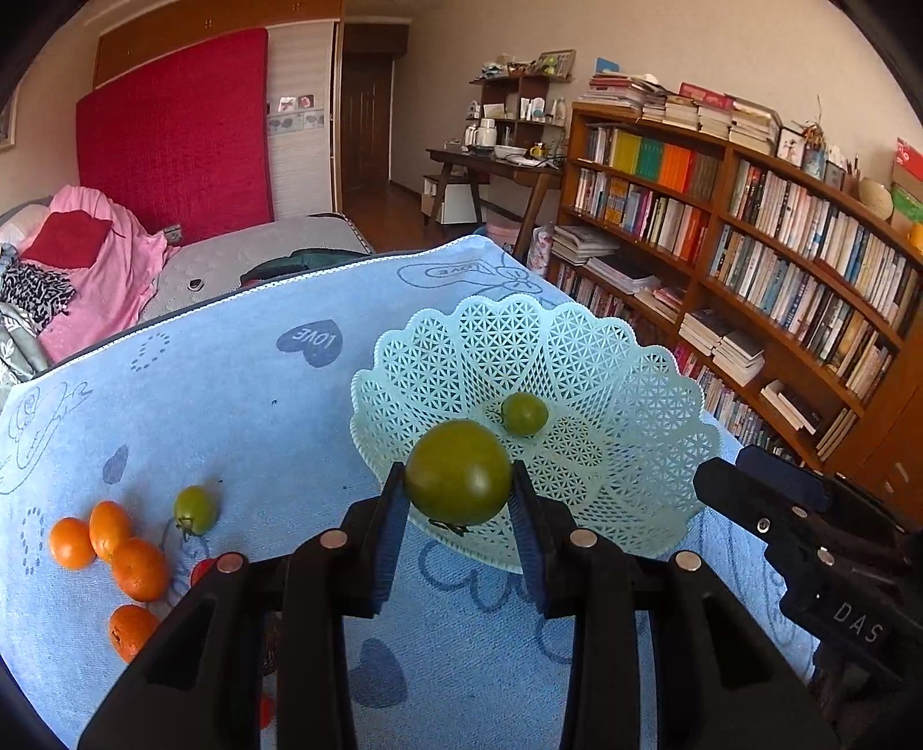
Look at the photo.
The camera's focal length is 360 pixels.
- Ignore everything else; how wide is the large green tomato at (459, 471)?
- roughly 1.3 in
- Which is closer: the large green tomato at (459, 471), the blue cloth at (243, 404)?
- the large green tomato
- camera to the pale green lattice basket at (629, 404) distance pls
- roughly 9.2 in
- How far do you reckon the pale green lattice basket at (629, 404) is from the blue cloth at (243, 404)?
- roughly 11.5 in
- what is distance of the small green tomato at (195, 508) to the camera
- roughly 6.0 in
